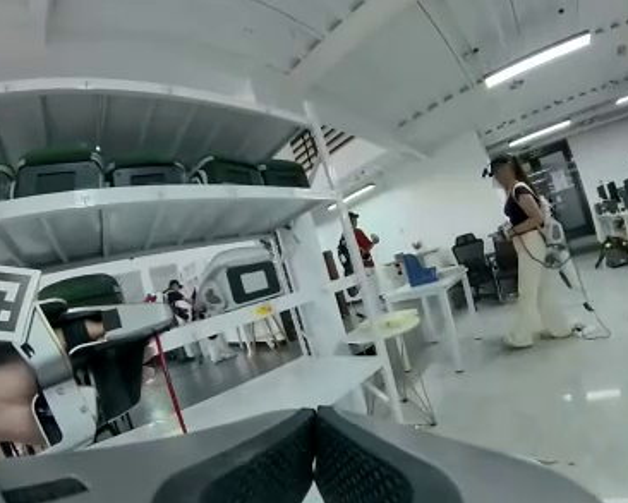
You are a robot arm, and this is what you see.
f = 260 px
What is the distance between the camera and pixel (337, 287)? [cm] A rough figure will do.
About 110 centimetres.
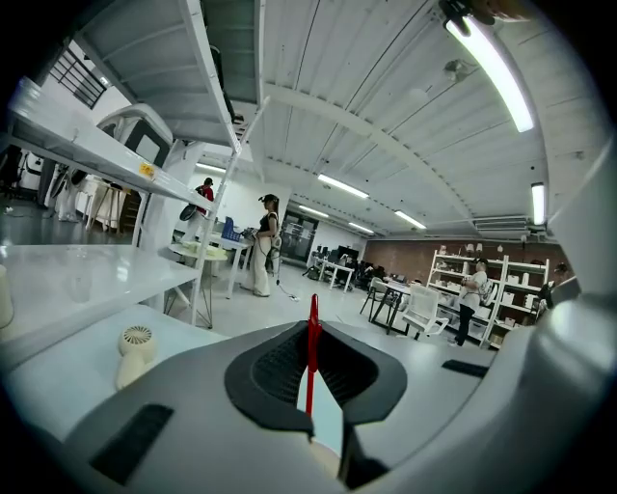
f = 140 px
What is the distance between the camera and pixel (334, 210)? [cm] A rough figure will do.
About 513 centimetres.
